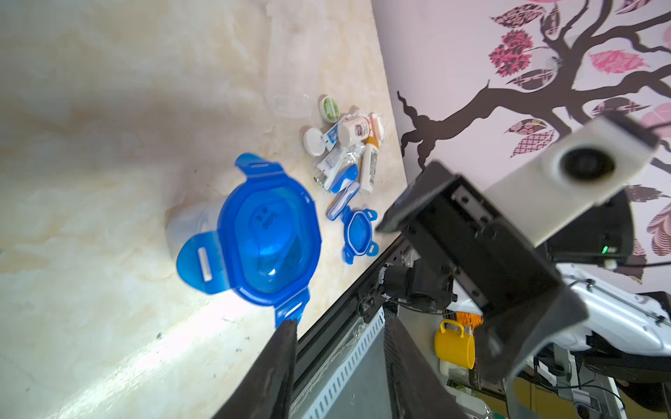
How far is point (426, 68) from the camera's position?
0.657 meters

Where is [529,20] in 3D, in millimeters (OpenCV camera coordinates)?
(417, -370, 511)

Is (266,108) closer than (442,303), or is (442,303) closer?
(266,108)

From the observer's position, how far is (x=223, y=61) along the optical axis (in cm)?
29.8

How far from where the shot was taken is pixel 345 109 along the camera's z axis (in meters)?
0.495

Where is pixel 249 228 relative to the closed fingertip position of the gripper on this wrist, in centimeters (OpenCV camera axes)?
(-5.9, -3.3, 5.9)

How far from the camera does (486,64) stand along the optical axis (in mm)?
576

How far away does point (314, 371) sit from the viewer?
1.213 ft

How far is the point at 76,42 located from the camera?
20.1 centimetres

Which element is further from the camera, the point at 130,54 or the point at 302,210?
the point at 130,54

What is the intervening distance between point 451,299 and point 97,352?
45.7 cm

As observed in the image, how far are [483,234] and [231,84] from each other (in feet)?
1.064

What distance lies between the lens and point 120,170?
217 millimetres

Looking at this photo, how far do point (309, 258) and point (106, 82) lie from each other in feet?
0.783

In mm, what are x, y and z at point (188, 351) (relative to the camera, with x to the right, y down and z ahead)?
(-158, 148, 246)

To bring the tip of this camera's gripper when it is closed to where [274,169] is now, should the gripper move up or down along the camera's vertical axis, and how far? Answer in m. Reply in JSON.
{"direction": "up", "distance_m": 0.073}

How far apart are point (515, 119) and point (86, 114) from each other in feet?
2.486

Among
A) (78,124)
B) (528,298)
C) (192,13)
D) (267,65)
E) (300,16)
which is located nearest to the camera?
(528,298)

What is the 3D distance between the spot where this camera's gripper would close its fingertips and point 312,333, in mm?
320

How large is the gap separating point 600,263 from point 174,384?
407mm

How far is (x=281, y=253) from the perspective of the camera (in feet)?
0.560

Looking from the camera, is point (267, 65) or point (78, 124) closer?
point (78, 124)

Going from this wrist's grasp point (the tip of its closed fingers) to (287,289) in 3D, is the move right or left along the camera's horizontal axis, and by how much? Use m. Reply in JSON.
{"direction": "left", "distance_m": 0.037}

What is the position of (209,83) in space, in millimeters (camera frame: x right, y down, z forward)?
(-155, -133, 283)

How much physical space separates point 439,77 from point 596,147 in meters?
0.614

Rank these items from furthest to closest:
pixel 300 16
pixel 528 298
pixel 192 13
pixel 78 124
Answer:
pixel 300 16
pixel 192 13
pixel 78 124
pixel 528 298

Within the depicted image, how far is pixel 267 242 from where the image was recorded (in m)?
0.163
